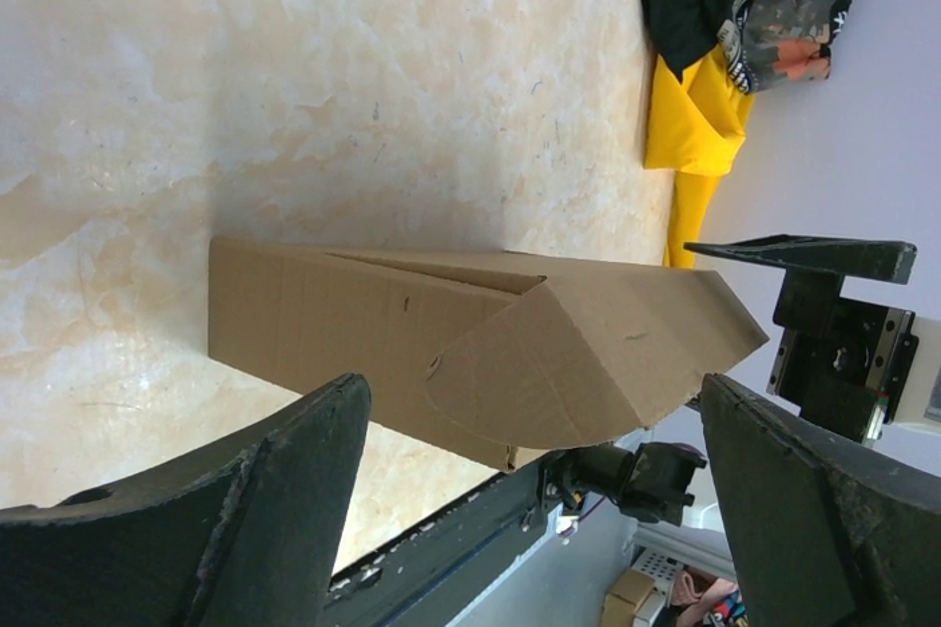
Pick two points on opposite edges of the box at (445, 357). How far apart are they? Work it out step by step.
True span ≈ 23.6 cm
Edge pixels: (209, 346), (706, 371)
Span in pixels = √((706 − 209)² + (371 − 346)²) = 498 px
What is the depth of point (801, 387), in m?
0.367
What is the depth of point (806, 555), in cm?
9.2
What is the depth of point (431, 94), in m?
0.386
